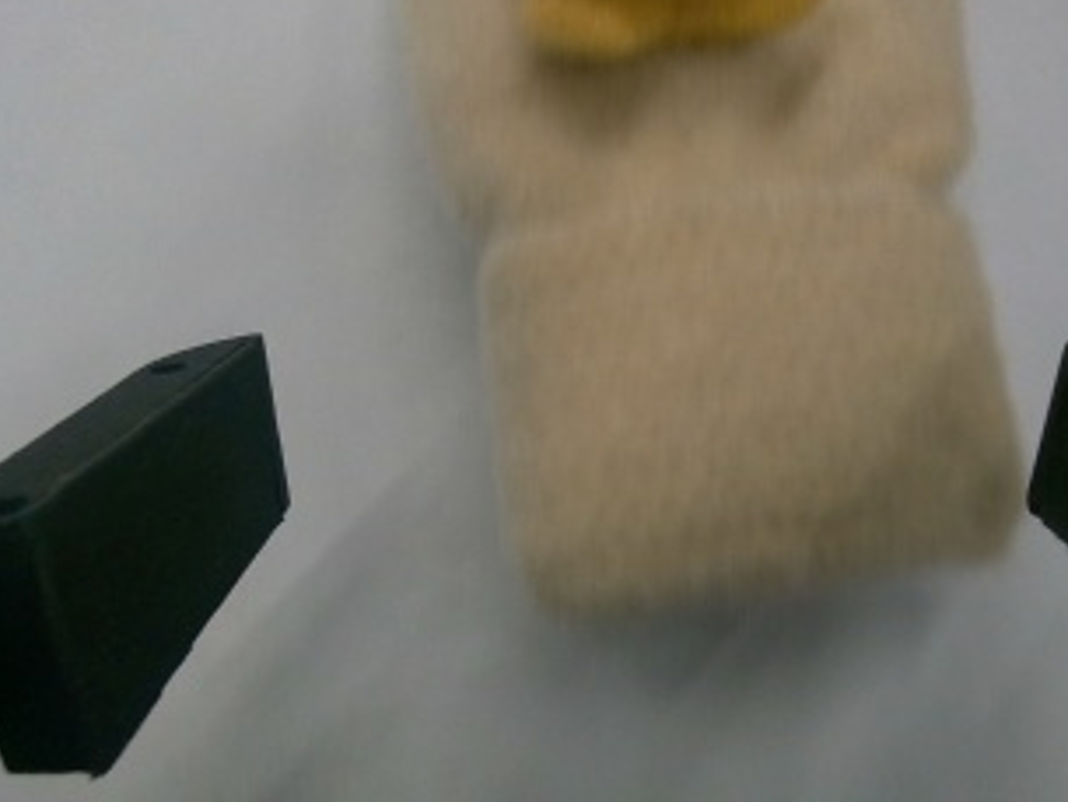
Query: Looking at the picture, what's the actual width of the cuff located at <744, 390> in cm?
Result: 6.7 cm
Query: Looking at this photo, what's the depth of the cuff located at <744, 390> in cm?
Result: 9.3 cm
